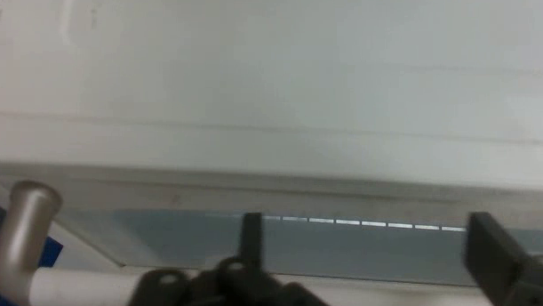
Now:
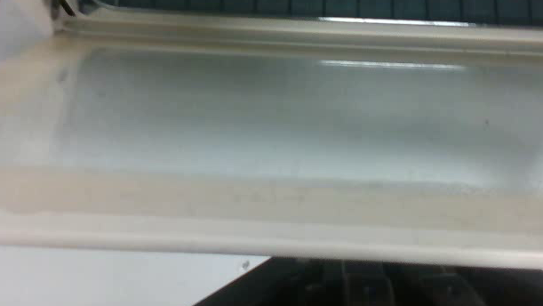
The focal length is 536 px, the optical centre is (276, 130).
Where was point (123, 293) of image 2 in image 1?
out of view
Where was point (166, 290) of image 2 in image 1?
out of view
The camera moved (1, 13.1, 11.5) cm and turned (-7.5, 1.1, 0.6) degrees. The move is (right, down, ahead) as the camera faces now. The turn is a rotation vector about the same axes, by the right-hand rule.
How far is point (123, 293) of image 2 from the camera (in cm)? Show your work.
Same point in image 1: out of view, so can't triangulate
Estimated depth: about 34.4 cm
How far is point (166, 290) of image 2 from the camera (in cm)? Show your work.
Same point in image 1: out of view, so can't triangulate
Estimated depth: about 34.4 cm
